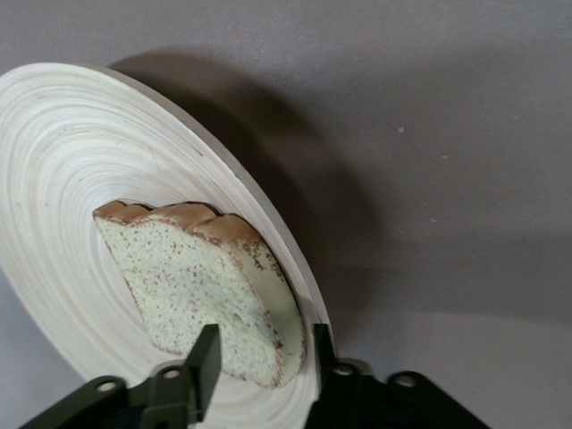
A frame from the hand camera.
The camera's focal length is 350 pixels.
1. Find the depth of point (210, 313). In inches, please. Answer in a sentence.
In camera coordinates, point (210, 313) has a depth of 7.6 in.
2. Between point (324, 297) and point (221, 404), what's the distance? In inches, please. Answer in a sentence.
A string stretched from point (324, 297) to point (221, 404) would measure 5.3 in.
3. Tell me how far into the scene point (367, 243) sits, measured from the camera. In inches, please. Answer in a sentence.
The camera sees point (367, 243) at a depth of 7.2 in.
